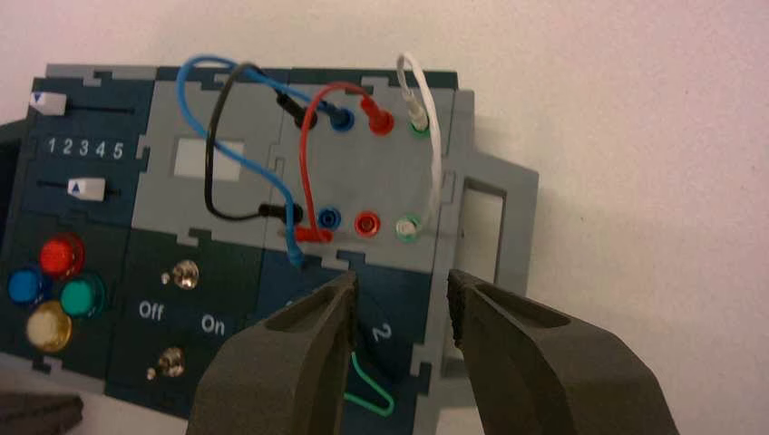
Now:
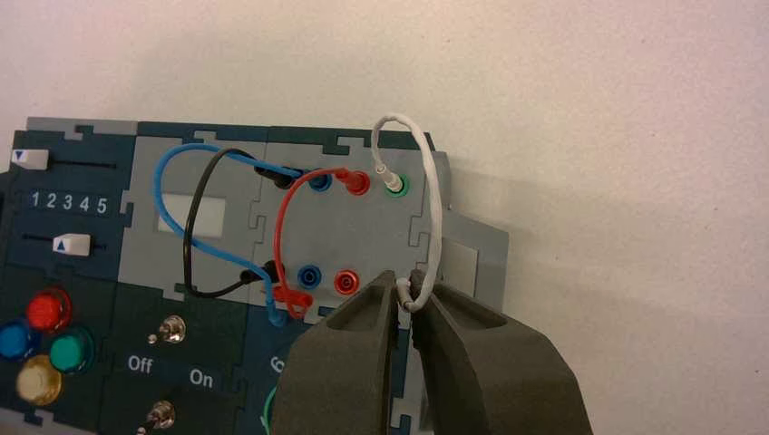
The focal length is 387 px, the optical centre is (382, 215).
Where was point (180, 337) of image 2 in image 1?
[193, 283]
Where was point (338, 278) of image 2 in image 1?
[359, 220]
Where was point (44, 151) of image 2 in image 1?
[62, 96]
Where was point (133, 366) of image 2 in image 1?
[144, 313]
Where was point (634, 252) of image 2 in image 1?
[664, 212]
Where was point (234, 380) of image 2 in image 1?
[247, 326]
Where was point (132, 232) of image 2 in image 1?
[148, 177]
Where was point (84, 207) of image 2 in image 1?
[100, 152]
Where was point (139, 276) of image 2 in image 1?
[153, 221]
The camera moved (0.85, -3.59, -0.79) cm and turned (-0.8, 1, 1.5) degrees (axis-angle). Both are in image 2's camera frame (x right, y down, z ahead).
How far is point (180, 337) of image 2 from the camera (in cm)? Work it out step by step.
Same point in image 1: (193, 283)
Lens distortion: small
Corrected for the turn = (193, 283) rotated by (0.8, -1, -1.5) degrees = (187, 283)
Parallax in y = 283 − 337 = -54 px
Pixels from centre = 283 − 215 = 68 px
Depth = (focal length × move down − pixels from centre × move ahead) / parallax = (387 × (-3.59) − 68 × (-0.79)) / (-54) = (-1389.33 − (-53.72)) / (-54) = -1335.61 / (-54) = 24.7 cm
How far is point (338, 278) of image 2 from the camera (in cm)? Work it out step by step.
Same point in image 1: (359, 220)
Lens distortion: small
Corrected for the turn = (359, 220) rotated by (0.8, -1, -1.5) degrees = (352, 215)
Parallax in y = 215 − 278 = -63 px
Pixels from centre = 215 − 215 = 0 px
Depth = (focal length × move down − pixels from centre × move ahead) / parallax = (387 × (-3.59) − 0 × (-0.79)) / (-63) = (-1389.33 − 0) / (-63) = -1389.33 / (-63) = 22.1 cm
